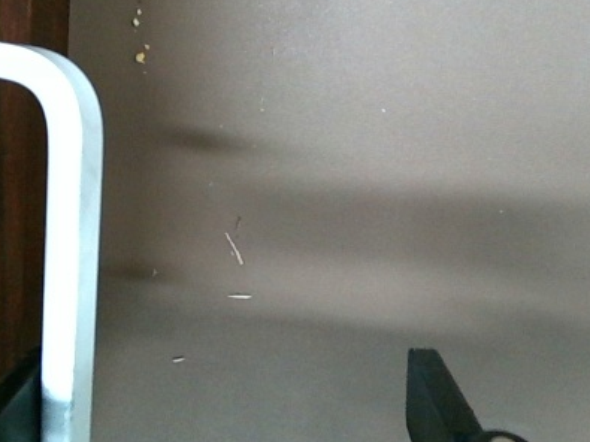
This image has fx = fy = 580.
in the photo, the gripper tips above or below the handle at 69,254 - below
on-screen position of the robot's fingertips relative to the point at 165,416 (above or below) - above
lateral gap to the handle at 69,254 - left: 35 millimeters
